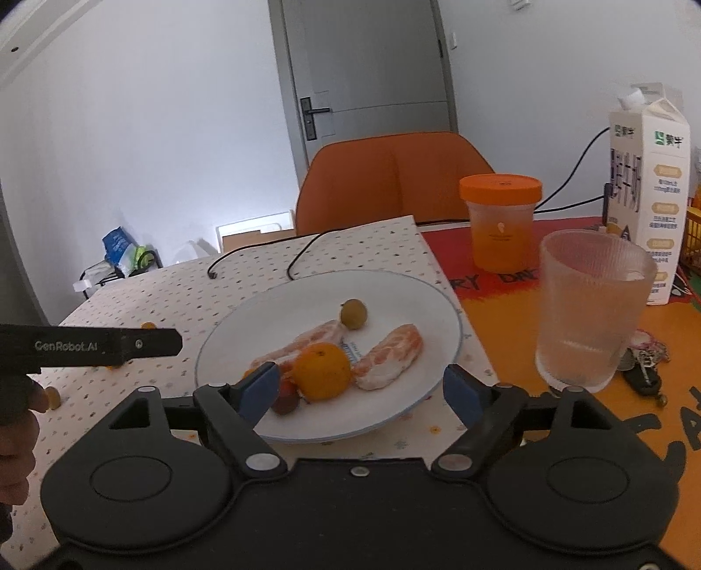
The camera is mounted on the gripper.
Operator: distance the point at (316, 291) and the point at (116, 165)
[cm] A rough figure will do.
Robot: 204 cm
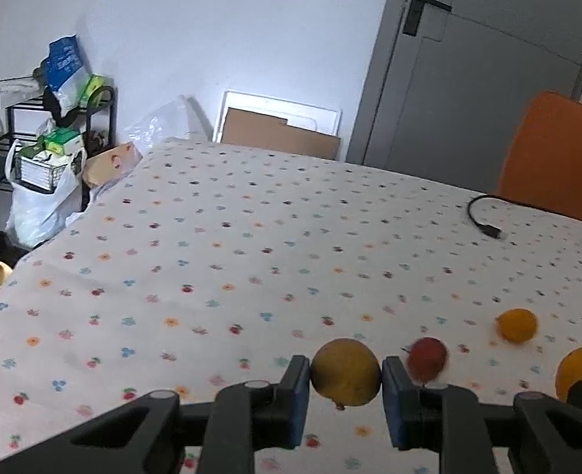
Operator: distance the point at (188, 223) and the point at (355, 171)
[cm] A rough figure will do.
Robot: 23 cm
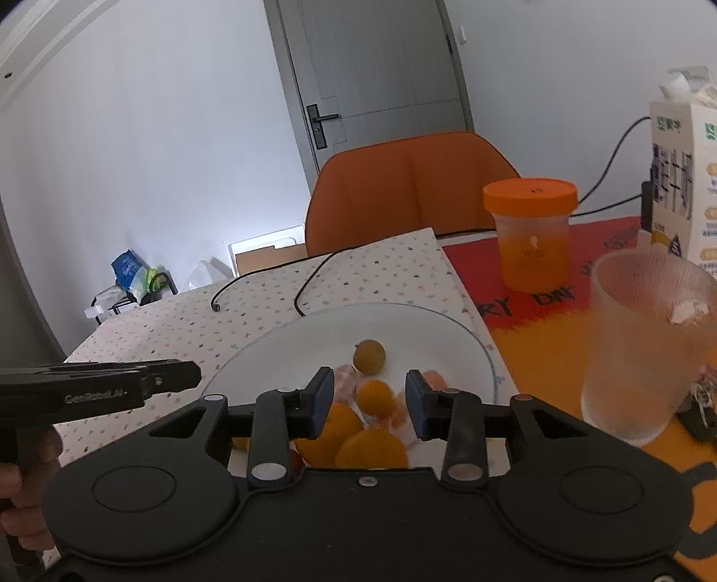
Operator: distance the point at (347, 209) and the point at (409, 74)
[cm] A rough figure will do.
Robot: 117 cm
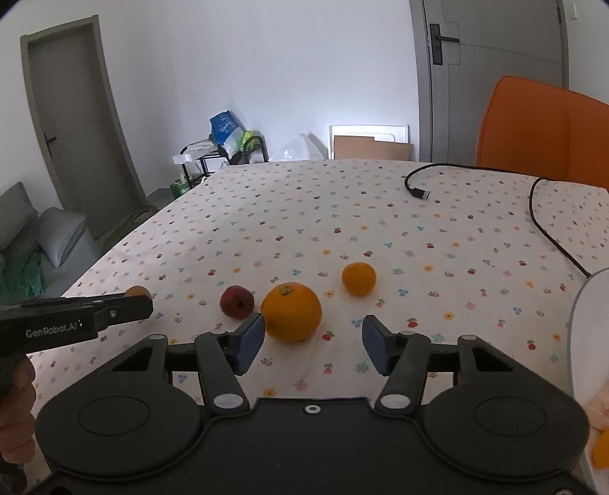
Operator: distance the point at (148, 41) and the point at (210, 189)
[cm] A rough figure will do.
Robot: 222 cm
